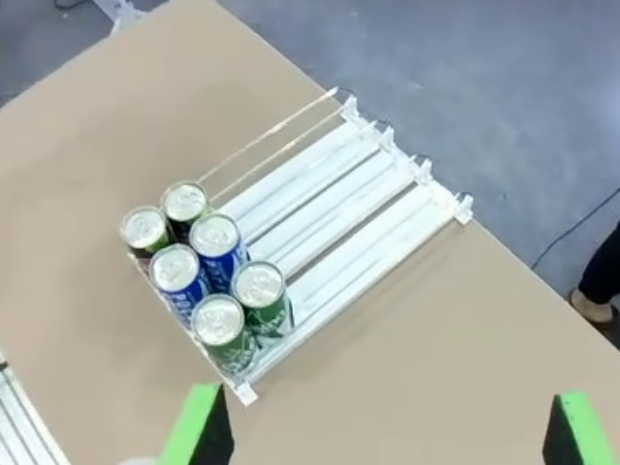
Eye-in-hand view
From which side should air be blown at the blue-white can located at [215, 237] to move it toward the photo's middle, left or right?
Left
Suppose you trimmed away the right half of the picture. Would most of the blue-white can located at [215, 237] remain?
Yes
